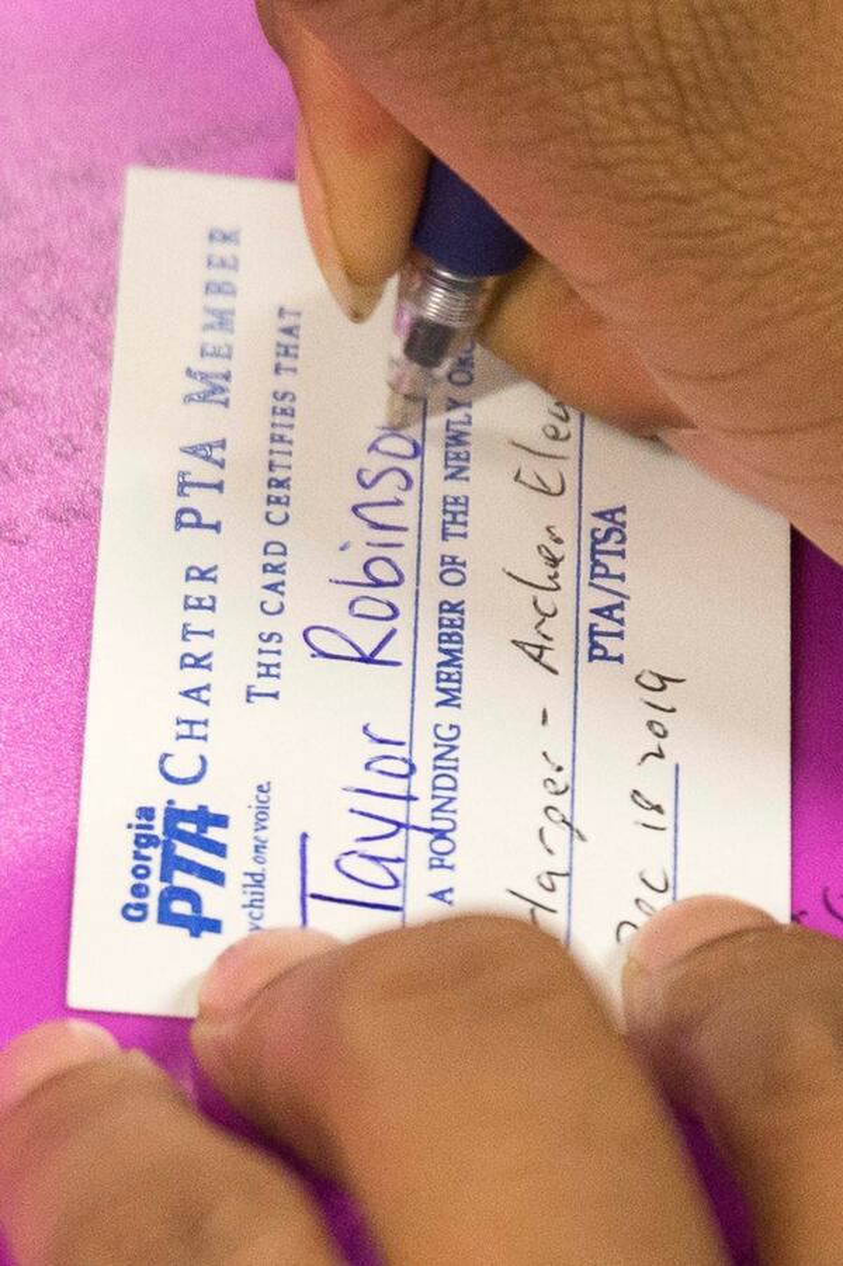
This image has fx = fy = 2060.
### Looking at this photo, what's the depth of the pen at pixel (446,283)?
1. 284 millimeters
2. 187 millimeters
2

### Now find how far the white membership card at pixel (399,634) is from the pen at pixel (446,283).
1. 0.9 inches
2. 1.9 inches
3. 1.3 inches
3

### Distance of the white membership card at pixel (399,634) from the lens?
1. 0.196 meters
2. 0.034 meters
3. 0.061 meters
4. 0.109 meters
1

